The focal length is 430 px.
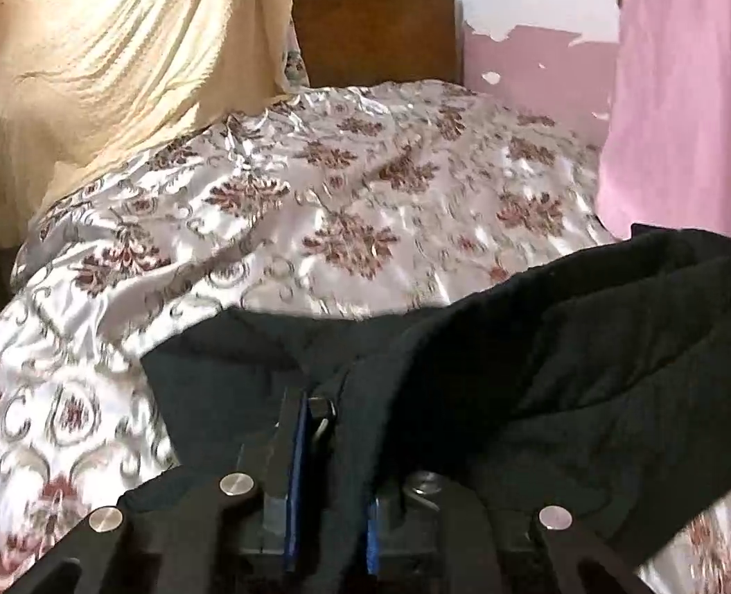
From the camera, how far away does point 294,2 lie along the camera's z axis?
1.322 m

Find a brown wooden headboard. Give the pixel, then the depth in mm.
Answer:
[375,25], 1478 mm

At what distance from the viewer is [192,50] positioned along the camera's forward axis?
100.1 cm

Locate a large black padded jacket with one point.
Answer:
(597, 365)

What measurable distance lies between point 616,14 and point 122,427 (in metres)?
1.475

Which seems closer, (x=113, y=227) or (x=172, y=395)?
(x=172, y=395)

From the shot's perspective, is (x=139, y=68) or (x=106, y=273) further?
(x=139, y=68)

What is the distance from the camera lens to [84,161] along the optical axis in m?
0.875

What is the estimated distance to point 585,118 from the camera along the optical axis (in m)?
1.155

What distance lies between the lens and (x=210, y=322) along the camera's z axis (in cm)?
39.6

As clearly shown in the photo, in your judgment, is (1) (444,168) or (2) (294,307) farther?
(1) (444,168)

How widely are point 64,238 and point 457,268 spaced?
0.630 metres

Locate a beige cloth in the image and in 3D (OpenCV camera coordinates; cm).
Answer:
(112, 39), at (-69.2, -72.9, 88.2)

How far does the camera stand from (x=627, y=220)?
0.746 metres

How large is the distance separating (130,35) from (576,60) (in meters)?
1.370

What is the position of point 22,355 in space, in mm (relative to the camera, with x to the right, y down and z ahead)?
(-400, 72, 380)

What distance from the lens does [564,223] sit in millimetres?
742

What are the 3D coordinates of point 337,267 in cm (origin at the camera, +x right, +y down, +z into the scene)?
(-4.1, -4.3, 61.1)

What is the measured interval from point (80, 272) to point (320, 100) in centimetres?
110.3

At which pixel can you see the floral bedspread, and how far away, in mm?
(334, 199), 769 mm

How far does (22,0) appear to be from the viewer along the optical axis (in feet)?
2.358
